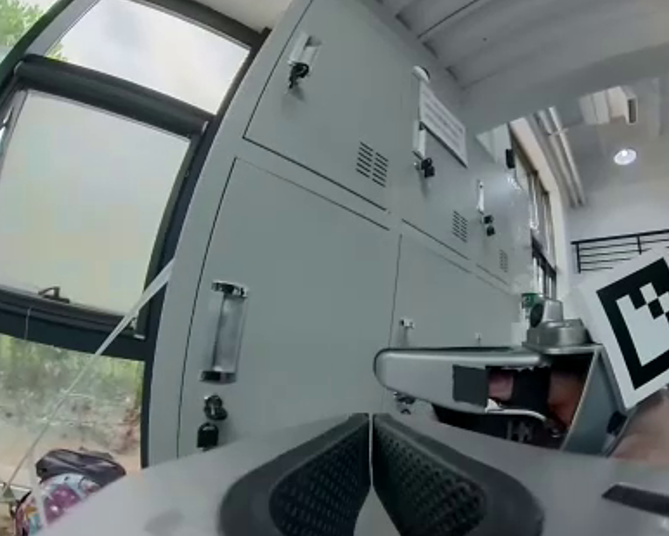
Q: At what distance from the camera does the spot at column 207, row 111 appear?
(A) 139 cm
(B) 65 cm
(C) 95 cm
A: C
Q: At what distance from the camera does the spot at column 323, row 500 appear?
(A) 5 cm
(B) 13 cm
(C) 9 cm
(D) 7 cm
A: D
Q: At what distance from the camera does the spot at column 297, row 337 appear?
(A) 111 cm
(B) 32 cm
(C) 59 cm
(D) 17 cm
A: B
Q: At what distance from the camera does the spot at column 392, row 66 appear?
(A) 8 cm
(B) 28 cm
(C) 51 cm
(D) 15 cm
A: C
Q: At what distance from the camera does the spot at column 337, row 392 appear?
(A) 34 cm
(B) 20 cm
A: A
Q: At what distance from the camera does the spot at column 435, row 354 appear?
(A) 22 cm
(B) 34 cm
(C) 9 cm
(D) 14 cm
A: D
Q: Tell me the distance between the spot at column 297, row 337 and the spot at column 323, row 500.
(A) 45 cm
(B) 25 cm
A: B
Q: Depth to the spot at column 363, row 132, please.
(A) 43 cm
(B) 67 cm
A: A
